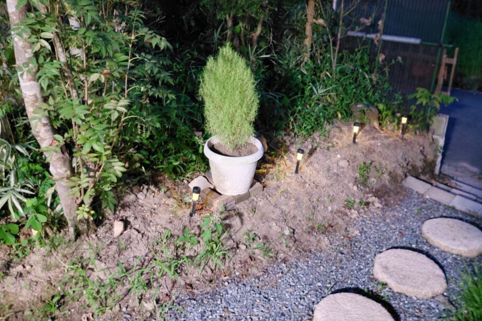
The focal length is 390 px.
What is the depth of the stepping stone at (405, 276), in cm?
182.1
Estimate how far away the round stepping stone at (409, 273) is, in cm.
182.1
